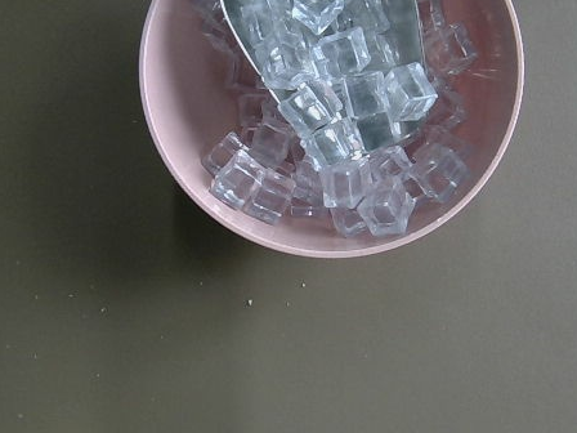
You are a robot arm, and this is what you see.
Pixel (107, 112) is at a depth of 41 centimeters.
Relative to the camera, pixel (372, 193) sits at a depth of 32 centimeters.
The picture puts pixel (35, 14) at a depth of 41 centimeters.
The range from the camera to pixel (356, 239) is 33 centimeters.
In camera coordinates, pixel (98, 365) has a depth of 40 centimeters.
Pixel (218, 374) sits 40 centimeters from the camera.
